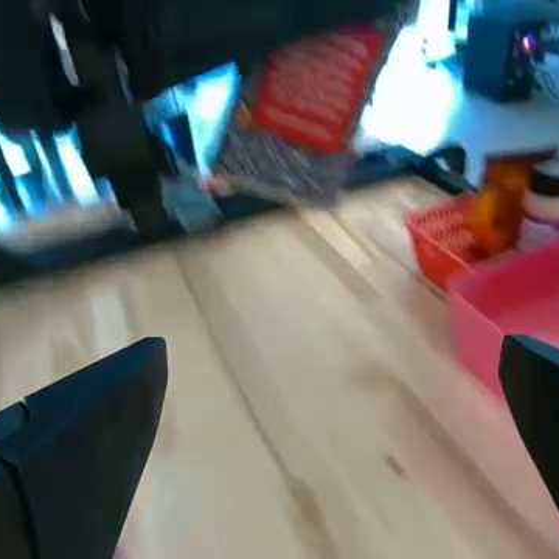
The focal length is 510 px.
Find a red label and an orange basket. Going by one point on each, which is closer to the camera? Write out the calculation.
Red label: at (317, 76), depth ~ 14.2 cm
Orange basket: at (437, 224), depth ~ 52.1 cm
Depths: 14.2 < 52.1
Closer to the camera: red label
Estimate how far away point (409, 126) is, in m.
3.07
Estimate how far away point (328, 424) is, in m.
0.38
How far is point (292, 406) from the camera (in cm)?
40.0
